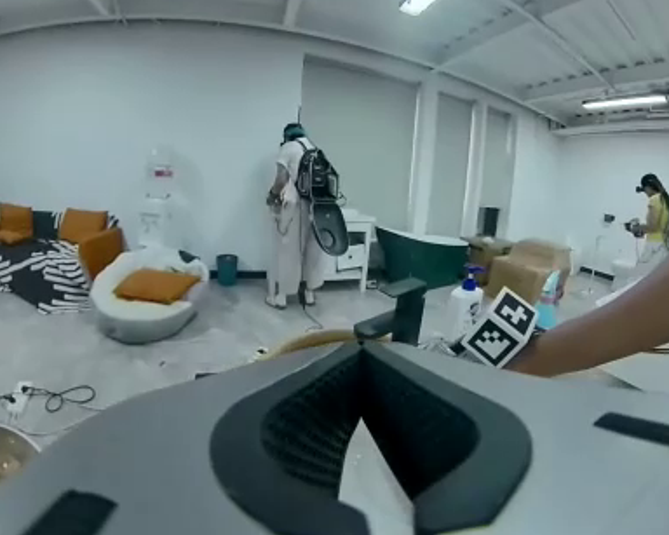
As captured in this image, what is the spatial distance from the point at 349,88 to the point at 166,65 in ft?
6.564

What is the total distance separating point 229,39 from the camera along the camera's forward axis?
195.5 centimetres

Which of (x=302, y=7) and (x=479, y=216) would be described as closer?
(x=302, y=7)

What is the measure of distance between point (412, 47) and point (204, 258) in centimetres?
331.2

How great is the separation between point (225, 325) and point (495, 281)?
2.694m

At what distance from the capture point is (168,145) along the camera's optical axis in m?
2.020

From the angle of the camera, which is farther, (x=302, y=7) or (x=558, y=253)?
(x=558, y=253)

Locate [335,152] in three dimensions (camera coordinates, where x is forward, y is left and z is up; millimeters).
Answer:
(2744, 3, 1282)

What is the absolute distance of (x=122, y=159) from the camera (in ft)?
6.868

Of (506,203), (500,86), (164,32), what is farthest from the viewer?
(506,203)

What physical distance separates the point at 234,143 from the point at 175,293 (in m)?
1.550

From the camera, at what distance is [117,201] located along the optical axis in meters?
2.210

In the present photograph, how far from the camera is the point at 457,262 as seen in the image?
2939mm

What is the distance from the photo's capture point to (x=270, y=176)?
2570mm

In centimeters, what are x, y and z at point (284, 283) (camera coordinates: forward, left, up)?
(226.2, 42.2, -13.9)

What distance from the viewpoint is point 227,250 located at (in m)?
2.681

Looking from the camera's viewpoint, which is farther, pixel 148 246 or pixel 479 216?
pixel 479 216

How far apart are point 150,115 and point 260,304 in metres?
2.126

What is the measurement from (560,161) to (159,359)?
6241mm

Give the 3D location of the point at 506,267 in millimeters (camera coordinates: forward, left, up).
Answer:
(2504, -1822, -65)

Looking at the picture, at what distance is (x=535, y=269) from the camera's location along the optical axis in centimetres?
219.8

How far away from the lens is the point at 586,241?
3.454m

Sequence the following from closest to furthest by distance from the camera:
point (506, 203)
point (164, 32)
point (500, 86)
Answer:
point (164, 32) → point (500, 86) → point (506, 203)
